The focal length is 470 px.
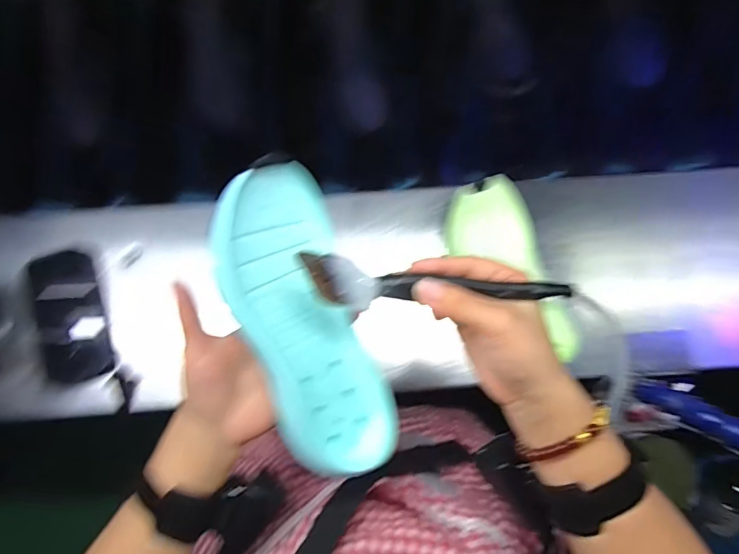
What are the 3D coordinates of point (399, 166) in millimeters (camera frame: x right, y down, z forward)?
(42, -155, 655)

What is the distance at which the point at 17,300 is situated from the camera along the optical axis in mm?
531

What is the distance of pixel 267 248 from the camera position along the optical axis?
323 mm

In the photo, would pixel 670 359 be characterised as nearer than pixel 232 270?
No

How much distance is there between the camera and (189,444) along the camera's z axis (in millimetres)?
331

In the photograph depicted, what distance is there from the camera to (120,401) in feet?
1.725

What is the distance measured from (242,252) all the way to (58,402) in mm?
361

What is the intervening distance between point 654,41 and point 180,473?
31.03 inches

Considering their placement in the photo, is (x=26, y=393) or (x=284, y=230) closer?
(x=284, y=230)

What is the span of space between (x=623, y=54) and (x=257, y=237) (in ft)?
2.077

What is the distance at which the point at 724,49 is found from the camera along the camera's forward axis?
64.5cm

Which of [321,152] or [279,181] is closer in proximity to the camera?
[279,181]

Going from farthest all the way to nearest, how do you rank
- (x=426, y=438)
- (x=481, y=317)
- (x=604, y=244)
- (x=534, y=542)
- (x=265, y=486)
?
(x=604, y=244) → (x=426, y=438) → (x=534, y=542) → (x=265, y=486) → (x=481, y=317)

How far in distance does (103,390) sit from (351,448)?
1.108 feet

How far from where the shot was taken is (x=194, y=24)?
646 mm

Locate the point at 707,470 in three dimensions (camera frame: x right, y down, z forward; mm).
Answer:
(687, 393, 952)

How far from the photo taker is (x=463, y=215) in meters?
0.523

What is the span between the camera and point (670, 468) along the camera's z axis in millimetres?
530

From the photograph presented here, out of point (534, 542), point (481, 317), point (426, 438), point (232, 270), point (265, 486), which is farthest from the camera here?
point (426, 438)

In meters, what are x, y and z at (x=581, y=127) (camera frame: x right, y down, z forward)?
(0.302, -0.213, 0.666)

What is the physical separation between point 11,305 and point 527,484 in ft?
1.869

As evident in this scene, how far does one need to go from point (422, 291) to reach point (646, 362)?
14.77 inches

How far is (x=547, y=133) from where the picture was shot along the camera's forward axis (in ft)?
2.173
